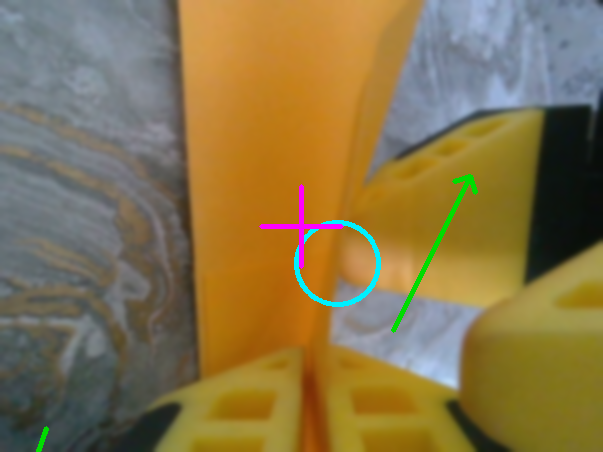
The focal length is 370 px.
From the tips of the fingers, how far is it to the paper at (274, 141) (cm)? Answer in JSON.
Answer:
{"estimate_cm": 5.7}
